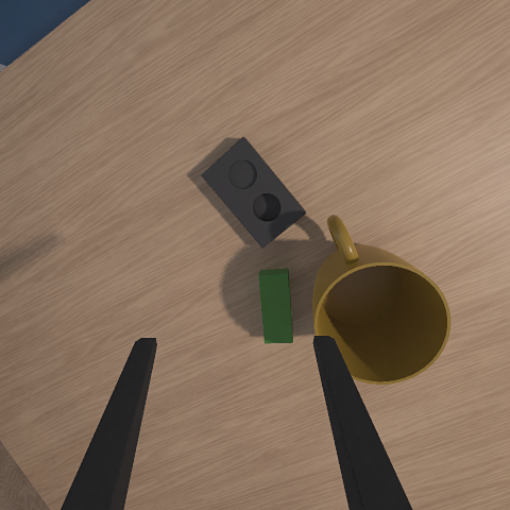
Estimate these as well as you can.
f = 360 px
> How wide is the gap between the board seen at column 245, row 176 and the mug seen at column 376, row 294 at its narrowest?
About 20 millimetres.
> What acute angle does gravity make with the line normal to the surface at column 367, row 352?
About 87°.
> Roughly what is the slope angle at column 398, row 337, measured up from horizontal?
About 86°.
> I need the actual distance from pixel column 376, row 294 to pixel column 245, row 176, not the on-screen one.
About 151 millimetres.
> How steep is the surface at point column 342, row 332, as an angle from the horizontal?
About 84°.
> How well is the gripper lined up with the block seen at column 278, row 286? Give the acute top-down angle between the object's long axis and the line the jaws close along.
About 85°.
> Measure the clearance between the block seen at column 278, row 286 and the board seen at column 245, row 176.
About 23 millimetres.
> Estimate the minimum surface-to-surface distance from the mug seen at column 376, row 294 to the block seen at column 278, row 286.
About 20 millimetres.
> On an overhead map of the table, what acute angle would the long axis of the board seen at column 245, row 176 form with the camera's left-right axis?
About 50°.
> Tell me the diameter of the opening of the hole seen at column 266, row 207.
About 23 millimetres.
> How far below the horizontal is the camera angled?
About 76°.
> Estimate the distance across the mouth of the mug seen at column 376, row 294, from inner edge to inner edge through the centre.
About 81 millimetres.
